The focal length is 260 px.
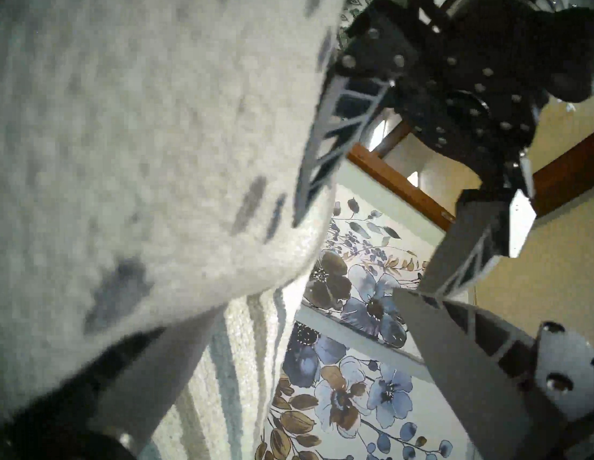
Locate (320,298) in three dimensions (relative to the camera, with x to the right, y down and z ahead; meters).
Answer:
(0.105, 0.318, 1.215)

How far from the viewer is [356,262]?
141.7cm

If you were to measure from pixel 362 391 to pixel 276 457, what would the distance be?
0.452 meters

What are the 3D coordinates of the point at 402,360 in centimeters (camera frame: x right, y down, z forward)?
(52.2, 65.6, 124.4)

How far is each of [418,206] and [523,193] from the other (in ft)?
6.713

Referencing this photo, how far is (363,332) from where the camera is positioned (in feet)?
4.022

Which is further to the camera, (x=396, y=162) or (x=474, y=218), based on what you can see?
(x=396, y=162)

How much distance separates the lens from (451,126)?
124mm

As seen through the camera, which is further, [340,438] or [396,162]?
[396,162]

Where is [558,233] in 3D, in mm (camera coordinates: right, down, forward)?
(1772, 37, 1447)

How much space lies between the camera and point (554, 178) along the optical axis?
55.86 inches

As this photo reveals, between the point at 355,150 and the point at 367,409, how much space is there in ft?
5.335

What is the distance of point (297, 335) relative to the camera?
108.8cm

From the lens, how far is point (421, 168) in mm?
3738

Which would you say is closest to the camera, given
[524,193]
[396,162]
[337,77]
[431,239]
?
[337,77]

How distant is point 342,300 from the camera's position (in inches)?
49.65

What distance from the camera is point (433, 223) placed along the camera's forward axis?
78.96 inches

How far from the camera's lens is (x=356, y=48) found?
96 millimetres

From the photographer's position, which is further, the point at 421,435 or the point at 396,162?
the point at 396,162

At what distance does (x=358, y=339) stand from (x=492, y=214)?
3.937 ft

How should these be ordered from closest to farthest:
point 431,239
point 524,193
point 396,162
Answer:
point 524,193 → point 431,239 → point 396,162

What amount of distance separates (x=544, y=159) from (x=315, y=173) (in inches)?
108.99

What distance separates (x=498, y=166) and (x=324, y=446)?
1.168 m
